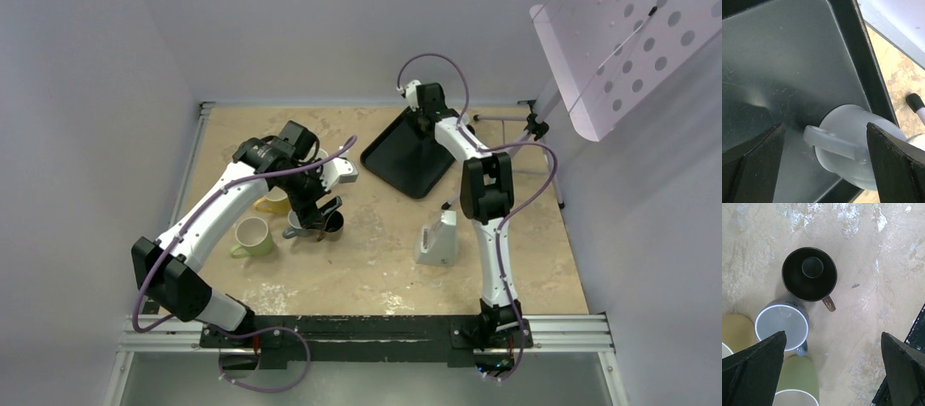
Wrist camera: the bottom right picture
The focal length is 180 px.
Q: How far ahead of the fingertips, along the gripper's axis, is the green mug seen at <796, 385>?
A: About 1.0 cm, forward only.
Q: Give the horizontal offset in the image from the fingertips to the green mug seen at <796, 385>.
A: My estimate is 6.1 cm to the left.
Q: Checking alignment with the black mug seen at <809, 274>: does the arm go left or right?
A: Confirmed: left.
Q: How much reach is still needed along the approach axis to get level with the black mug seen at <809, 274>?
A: 15.9 cm in the pointing direction.
